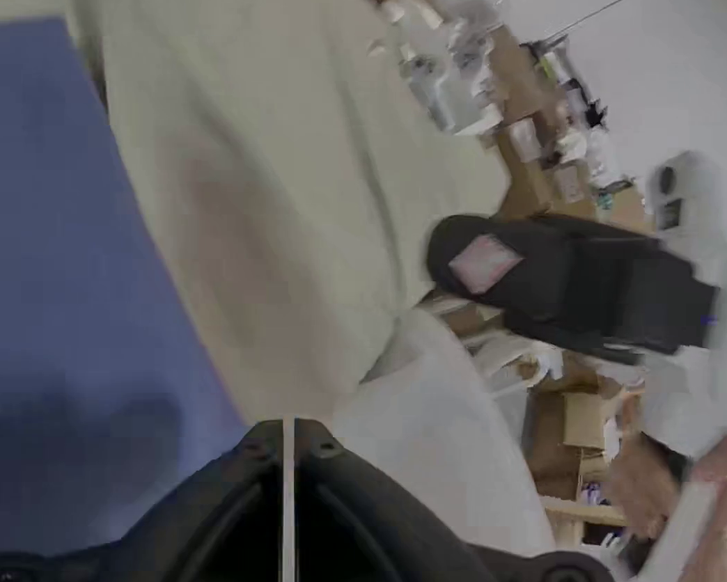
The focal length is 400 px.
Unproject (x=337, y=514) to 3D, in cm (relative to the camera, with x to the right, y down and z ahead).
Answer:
(-0.4, 4.6, 7.4)

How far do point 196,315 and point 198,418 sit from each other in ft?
0.144

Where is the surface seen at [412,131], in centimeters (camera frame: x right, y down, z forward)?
(6.6, -19.7, 46.8)

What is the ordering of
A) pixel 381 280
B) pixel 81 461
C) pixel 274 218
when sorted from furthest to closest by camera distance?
pixel 381 280, pixel 274 218, pixel 81 461

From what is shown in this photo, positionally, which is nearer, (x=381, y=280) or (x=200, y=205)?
(x=200, y=205)

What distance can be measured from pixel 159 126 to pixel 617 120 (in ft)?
10.685

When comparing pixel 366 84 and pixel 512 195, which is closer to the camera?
pixel 366 84

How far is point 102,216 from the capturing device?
13.0 cm

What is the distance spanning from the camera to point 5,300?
92 mm

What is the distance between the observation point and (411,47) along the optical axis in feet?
2.022

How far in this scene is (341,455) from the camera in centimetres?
9.1

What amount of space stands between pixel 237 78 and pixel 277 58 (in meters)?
0.069

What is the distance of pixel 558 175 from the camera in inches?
54.24

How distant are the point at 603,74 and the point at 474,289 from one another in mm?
3182

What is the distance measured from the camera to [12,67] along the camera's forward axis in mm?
102

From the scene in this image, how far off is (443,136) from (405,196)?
0.902ft

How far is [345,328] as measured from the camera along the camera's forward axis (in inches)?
9.41

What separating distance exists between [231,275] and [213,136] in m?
0.080

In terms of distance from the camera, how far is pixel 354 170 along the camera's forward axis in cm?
30.9

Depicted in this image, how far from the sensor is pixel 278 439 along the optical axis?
0.096 m

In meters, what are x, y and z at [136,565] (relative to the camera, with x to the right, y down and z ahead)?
(-0.034, 0.047, 0.048)

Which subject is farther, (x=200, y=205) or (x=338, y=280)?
(x=338, y=280)

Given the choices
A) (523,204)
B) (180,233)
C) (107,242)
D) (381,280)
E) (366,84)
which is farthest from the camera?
(523,204)
